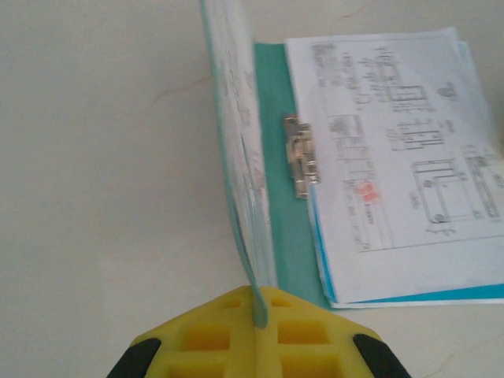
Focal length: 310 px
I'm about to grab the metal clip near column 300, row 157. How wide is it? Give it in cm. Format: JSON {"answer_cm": 2.7}
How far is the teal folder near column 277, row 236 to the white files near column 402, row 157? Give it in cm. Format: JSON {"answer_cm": 15.5}
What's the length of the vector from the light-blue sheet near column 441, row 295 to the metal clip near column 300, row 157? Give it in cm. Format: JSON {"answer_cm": 17.9}
